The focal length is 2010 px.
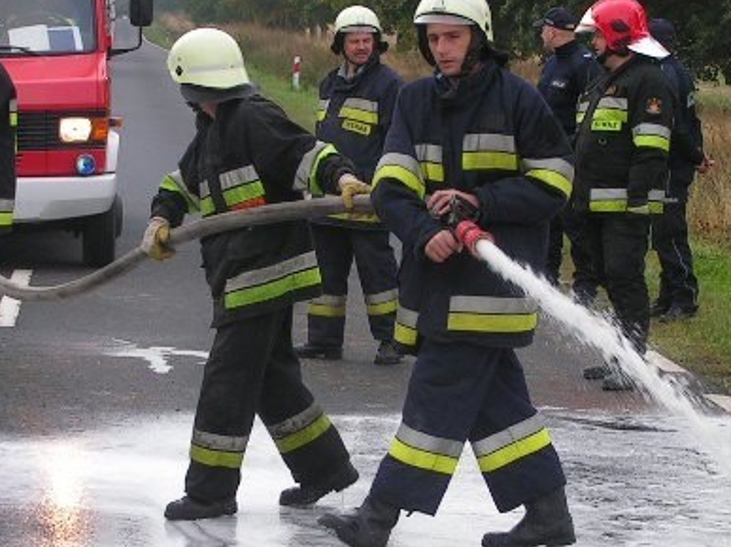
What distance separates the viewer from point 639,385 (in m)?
10.5

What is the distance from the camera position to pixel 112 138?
585 inches

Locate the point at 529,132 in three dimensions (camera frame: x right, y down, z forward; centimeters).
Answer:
(55, -47, 665)

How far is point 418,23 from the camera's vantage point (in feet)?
21.4

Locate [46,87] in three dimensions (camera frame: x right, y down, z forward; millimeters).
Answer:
(-2239, -1305, 14057)

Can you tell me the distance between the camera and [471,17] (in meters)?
6.54

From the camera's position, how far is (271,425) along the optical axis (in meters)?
7.39

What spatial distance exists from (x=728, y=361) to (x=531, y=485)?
4858mm

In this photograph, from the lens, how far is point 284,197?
7376 mm

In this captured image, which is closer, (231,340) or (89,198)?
(231,340)

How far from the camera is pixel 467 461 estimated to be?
849 cm

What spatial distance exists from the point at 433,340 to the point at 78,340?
5.48 meters

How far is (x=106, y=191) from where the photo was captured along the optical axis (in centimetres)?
1432

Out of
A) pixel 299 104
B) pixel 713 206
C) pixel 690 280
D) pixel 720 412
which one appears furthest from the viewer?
pixel 299 104

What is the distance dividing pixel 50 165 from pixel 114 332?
2296mm

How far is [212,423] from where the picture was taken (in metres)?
7.18

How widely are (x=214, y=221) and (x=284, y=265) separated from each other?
316 millimetres

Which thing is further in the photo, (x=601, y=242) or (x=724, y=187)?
(x=724, y=187)

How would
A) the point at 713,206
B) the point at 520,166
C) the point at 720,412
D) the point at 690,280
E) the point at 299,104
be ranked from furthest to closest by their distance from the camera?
the point at 299,104, the point at 713,206, the point at 690,280, the point at 720,412, the point at 520,166

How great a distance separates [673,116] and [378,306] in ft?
6.47

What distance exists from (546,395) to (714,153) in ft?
47.7

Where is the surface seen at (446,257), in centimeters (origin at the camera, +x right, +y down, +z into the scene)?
(26, -5, 640)

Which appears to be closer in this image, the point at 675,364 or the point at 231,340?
the point at 231,340
